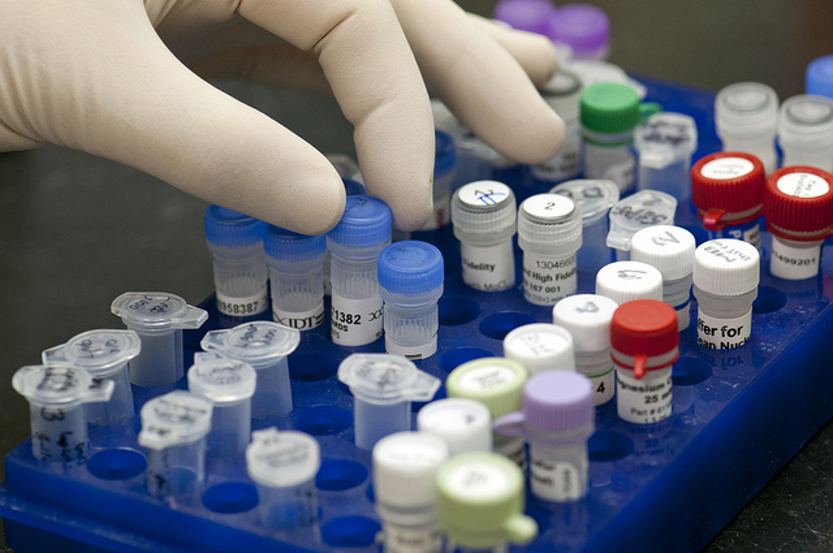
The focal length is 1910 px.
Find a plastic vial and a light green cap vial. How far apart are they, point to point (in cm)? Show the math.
Plastic vial: at (357, 271), depth ≈ 37.3 cm
Light green cap vial: at (483, 501), depth ≈ 30.0 cm
Offset in the image plane ≈ 4.3 cm
Depth offset = 37.3 - 30.0 = 7.3 cm
Distance = sqrt(offset in the image plane^2 + depth offset^2) = sqrt(4.3^2 + 7.3^2) = 8.5 cm
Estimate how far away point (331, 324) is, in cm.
37.9
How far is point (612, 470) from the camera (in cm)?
33.4
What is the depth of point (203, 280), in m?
0.436
